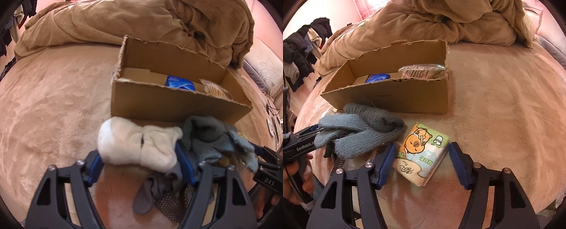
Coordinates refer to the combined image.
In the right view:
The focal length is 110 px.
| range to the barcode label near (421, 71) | 160 millimetres. |
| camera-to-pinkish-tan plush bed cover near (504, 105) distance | 137 millimetres. |
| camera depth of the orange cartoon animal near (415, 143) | 113 millimetres. |
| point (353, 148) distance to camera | 86 millimetres. |
